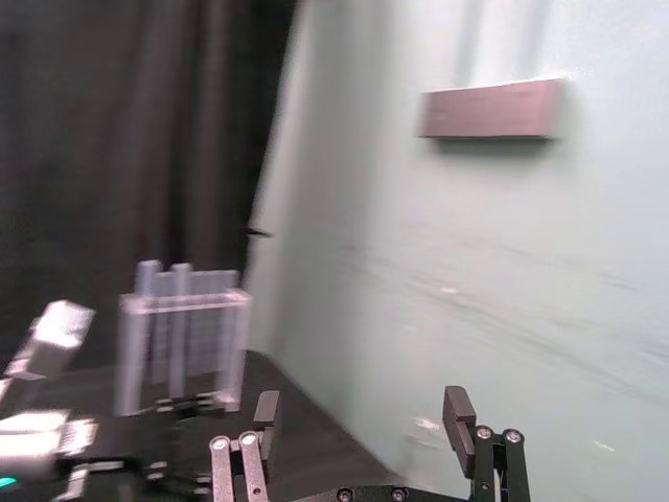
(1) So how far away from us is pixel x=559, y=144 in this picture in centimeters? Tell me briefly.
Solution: 68.2cm.
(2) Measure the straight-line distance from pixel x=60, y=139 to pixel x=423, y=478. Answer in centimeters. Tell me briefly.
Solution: approx 117.9cm
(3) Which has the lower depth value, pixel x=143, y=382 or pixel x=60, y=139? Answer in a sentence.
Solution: Pixel x=143, y=382 is nearer the lens.
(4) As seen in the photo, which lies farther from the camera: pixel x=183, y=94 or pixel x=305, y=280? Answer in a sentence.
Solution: Pixel x=305, y=280 is farther.
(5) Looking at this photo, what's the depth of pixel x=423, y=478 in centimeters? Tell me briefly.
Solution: 92.0cm.
